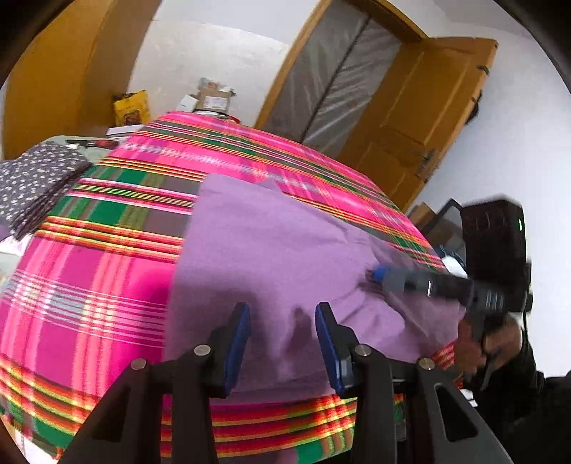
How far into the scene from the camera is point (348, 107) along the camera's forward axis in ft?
5.056

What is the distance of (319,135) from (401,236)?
158.4 cm

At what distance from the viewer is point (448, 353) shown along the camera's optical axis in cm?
21.7

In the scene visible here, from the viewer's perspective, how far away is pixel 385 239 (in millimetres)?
391

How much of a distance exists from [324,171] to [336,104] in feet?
4.701

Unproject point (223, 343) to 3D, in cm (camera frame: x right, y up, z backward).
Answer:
(-2.4, -3.7, -7.9)

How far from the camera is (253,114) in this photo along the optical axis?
1249mm

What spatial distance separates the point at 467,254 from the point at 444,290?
10.1 cm

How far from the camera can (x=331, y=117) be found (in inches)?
62.95

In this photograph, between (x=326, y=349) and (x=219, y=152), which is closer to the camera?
(x=326, y=349)

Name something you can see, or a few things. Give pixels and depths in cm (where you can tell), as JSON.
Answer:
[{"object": "folded dark dotted cloth", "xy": [36, 186]}, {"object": "purple fleece garment", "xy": [278, 257], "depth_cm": 18.4}]

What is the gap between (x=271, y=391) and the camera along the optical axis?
11.7cm

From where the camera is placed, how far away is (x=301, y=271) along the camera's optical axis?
0.185 m

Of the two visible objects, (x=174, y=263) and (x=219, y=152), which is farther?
(x=219, y=152)

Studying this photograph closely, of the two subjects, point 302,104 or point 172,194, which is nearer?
point 172,194

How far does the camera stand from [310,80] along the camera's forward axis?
1.334m

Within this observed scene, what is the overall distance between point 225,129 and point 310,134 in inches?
55.48

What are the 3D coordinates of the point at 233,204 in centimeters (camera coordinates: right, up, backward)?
(-4.7, 4.3, -19.9)
